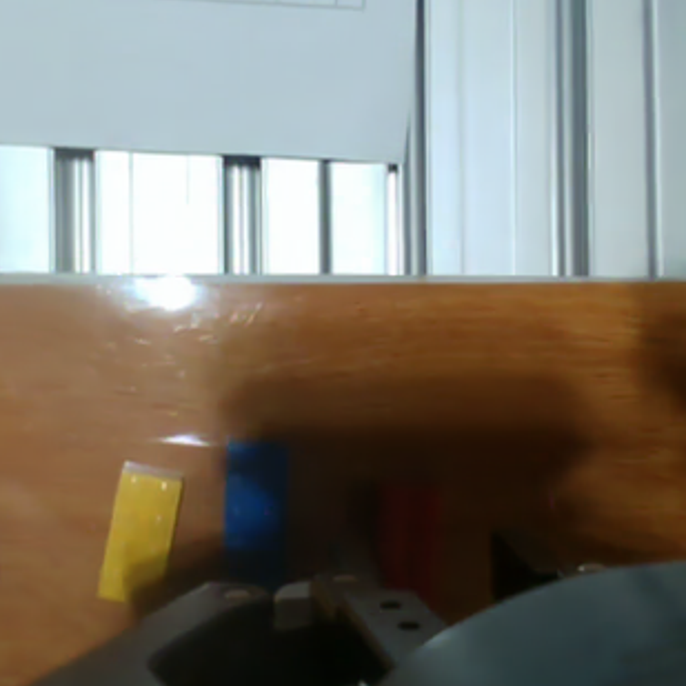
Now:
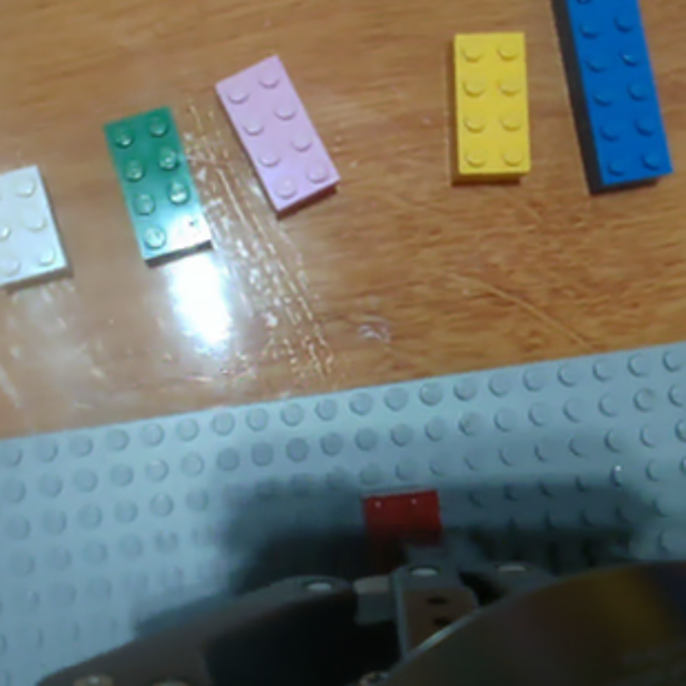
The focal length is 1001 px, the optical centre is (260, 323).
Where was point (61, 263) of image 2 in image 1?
out of view
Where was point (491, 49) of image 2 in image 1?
[150, 491]
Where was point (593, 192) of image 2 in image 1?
hidden
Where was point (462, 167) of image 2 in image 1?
[100, 591]
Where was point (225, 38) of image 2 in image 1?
out of view
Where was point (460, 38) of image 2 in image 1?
[125, 476]
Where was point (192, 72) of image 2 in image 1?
out of view
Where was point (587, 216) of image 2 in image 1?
hidden
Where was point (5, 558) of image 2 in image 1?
out of view
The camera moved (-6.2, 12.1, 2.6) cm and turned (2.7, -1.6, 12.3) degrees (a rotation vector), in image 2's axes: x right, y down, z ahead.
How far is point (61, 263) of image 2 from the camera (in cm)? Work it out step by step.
Match in image 1: out of view, so can't triangulate
Depth by eye ~ 22.2 cm
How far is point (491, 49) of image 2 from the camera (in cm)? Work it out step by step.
Match in image 1: (150, 491)
Lens distortion: small
With the camera's turn undone = (150, 491) rotated by (-2.7, 1.6, -12.3) degrees = (221, 556)
Disparity in y = 556 - 49 = 507 px
Pixels from centre = 556 - 323 = 233 px
Depth = (focal length * move down - pixels from centre * move ahead) / disparity = (1001 * 12.1 - 233 * 2.6) / 507 = (12112.1 - 605.8) / 507 = 11506.3 / 507 = 22.7 cm
